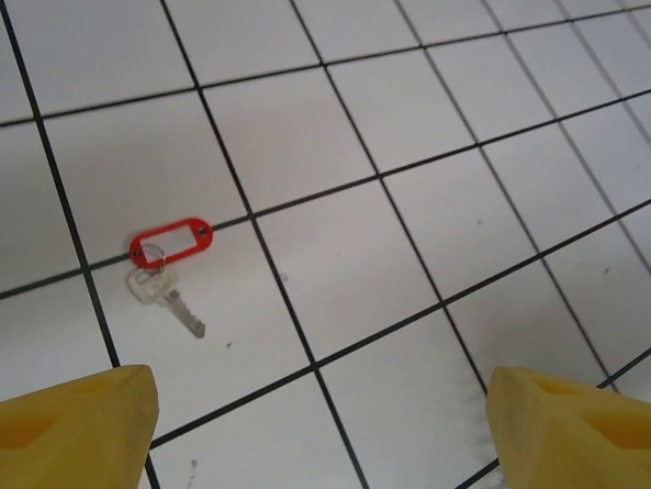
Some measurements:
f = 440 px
Is there more horizontal room between the key at (x=171, y=297) and the right edge of the photo than between it and the left edge?
=> Yes
Would panning the wrist camera slightly right bring the key at (x=171, y=297) nearer the image centre?
=> No
